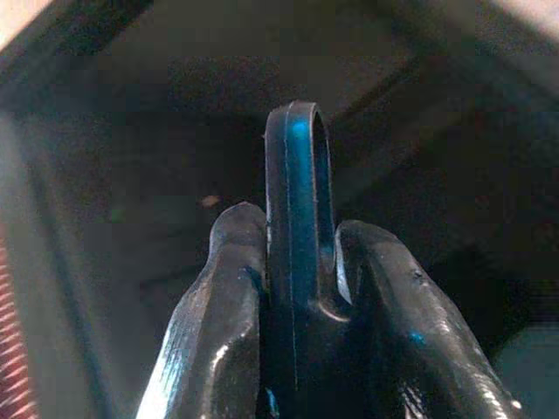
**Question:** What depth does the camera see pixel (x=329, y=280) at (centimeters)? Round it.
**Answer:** 7

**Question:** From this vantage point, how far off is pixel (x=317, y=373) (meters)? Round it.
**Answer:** 0.07

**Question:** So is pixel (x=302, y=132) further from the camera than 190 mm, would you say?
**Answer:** No.

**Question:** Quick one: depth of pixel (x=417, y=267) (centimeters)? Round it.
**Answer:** 7

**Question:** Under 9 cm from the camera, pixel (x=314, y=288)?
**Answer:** Yes.

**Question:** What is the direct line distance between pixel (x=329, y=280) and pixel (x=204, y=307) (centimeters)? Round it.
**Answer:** 3

